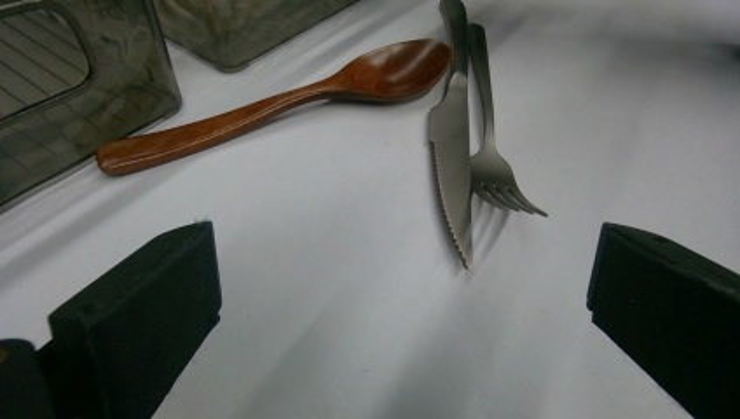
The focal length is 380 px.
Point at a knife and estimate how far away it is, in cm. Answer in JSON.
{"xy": [447, 114], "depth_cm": 20.5}
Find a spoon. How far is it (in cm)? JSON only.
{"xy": [391, 74], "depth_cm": 19.9}
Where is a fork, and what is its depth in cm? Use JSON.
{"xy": [494, 182], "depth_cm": 17.9}
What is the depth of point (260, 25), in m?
0.206
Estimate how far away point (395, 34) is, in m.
0.255
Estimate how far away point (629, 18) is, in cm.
31.2
